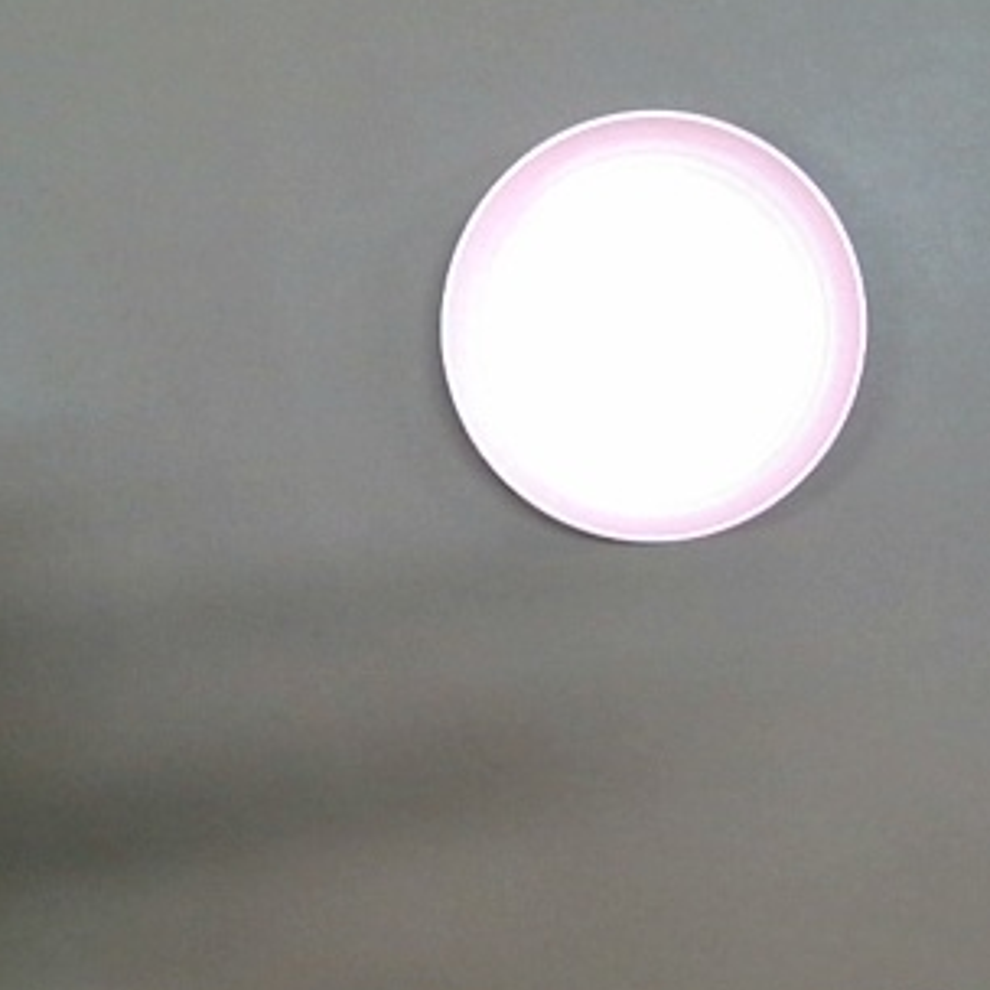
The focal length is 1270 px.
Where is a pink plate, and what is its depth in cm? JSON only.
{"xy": [659, 324], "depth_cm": 59.3}
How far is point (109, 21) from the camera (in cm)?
58.6
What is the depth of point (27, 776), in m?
0.643
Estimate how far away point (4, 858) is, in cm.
65.0
